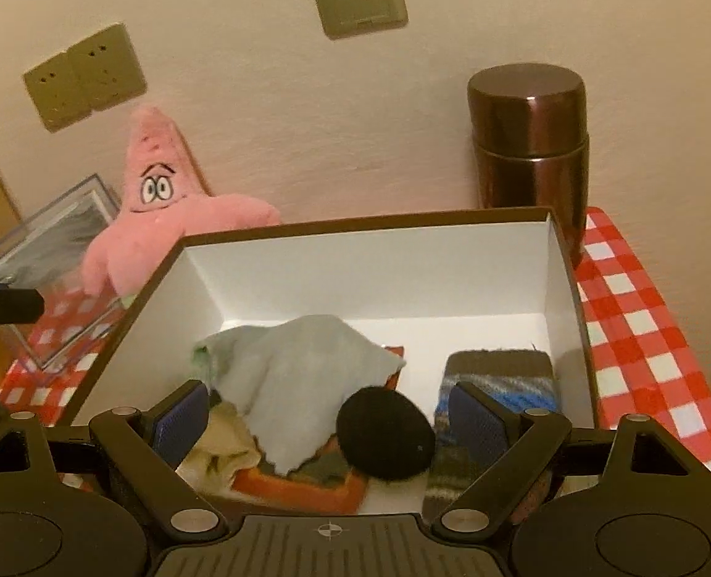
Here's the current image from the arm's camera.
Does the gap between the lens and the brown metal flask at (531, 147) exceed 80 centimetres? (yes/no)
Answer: No
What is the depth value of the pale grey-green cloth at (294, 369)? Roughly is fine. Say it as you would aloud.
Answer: Thirty-nine centimetres
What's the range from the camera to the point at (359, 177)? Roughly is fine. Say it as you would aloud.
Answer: Fifty-two centimetres
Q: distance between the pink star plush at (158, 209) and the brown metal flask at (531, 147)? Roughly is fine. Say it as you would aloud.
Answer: Thirty-seven centimetres
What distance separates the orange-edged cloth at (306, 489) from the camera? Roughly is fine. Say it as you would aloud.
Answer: Thirty-two centimetres
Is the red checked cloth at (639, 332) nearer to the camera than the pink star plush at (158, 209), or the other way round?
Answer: The red checked cloth
